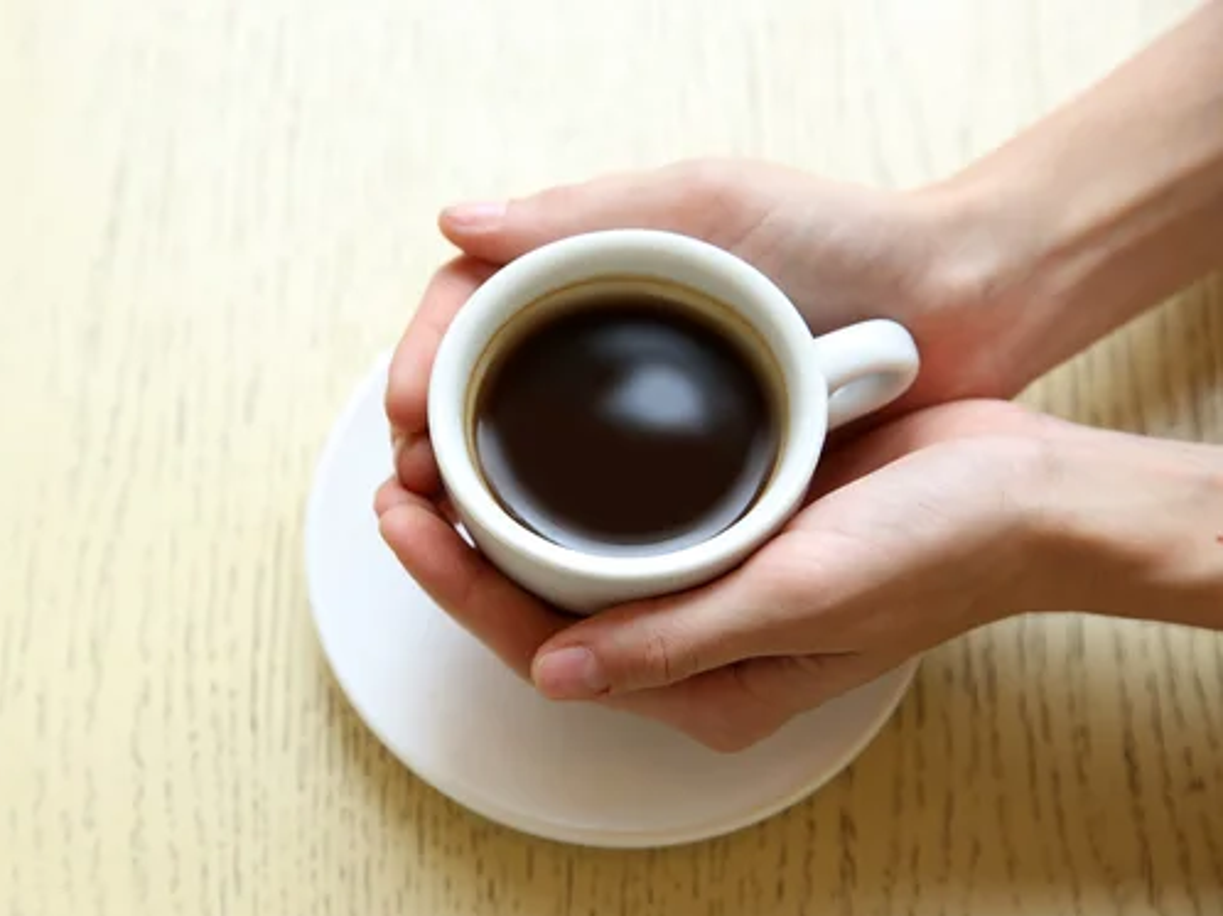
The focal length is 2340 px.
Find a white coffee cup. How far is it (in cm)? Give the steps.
Position in the image: (755, 313)
Edge pixels: (440, 465), (912, 342)
Apparent size = √((912 - 440)² + (465 - 342)²) = 488 px
Actual size ≈ 10.7 cm
Depth = focal length × actual size / apparent size = 2340 × 10.7 / 488 = 51.3 cm
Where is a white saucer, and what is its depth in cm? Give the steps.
Position in the image: (509, 718)
Edge pixels: (308, 575), (764, 816)
Apparent size = √((764 - 308)² + (816 - 575)²) = 516 px
Actual size ≈ 12.3 cm
Depth = focal length × actual size / apparent size = 2340 × 12.3 / 516 = 55.8 cm
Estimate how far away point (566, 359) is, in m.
0.556
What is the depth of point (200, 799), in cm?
56.4
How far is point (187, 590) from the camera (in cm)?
58.4
